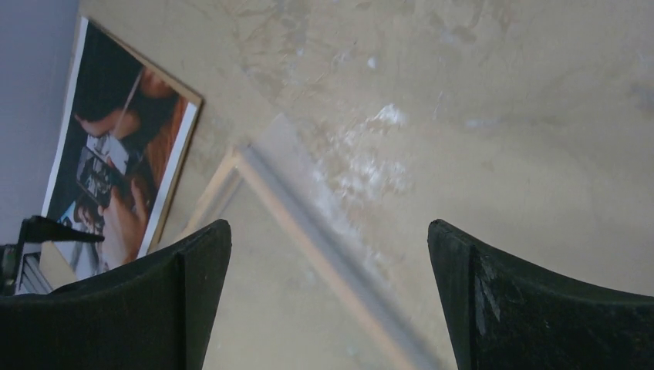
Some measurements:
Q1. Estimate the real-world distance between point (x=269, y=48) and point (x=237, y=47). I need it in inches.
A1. About 2 in, straight-line.

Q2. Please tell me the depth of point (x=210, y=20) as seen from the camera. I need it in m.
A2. Looks like 0.37 m.

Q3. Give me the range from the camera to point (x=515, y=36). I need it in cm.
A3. Its depth is about 23 cm.

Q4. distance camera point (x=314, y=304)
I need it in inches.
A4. Looks like 13 in.

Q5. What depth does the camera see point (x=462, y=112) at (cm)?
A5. Roughly 25 cm from the viewpoint.

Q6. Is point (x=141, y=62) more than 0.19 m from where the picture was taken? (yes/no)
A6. Yes.

